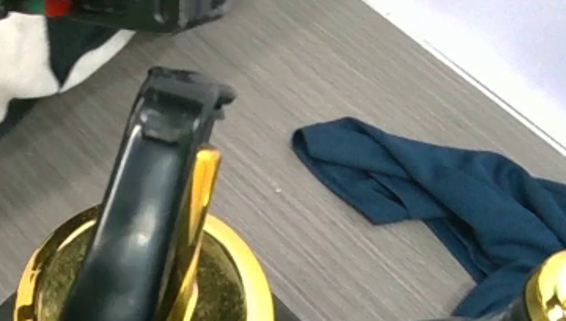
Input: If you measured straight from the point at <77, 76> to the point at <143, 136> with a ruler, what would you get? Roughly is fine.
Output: My estimate is 41 centimeters.
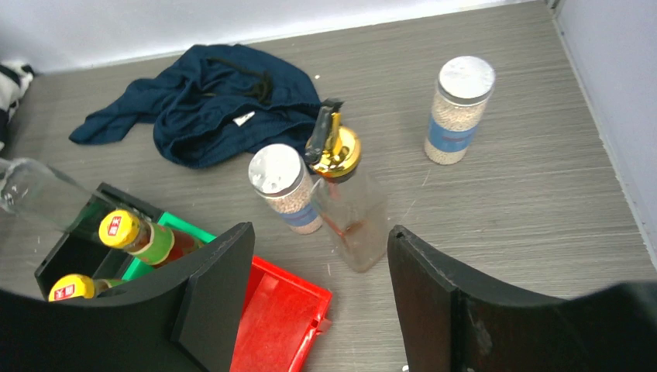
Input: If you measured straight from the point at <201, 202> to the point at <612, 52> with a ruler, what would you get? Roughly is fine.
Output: My estimate is 63 centimeters.
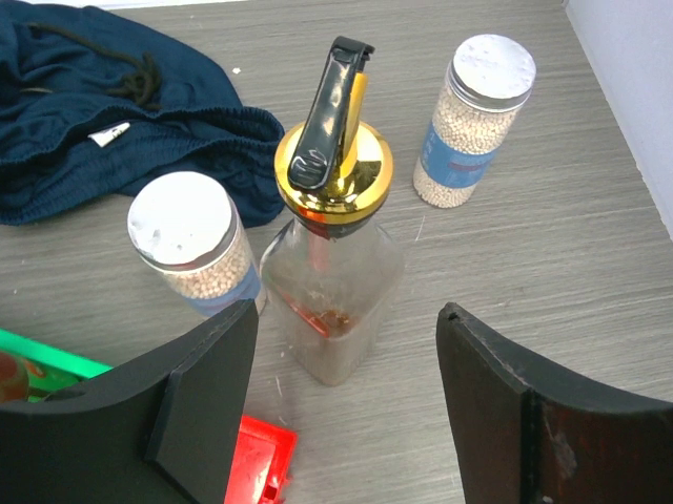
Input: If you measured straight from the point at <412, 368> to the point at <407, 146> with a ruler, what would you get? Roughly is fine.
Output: My estimate is 22 centimeters.
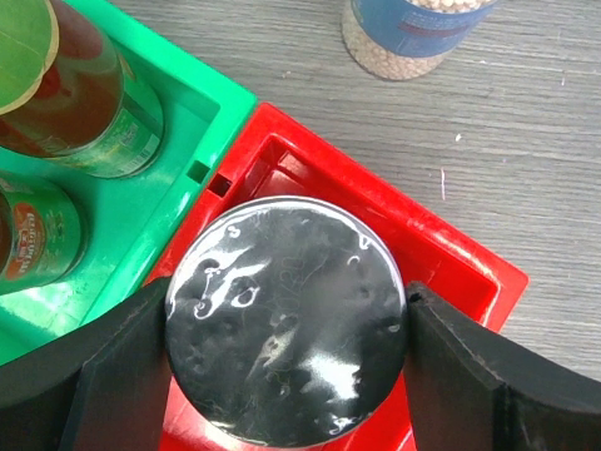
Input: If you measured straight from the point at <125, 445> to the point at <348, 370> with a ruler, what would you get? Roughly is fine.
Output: My estimate is 5 centimeters.
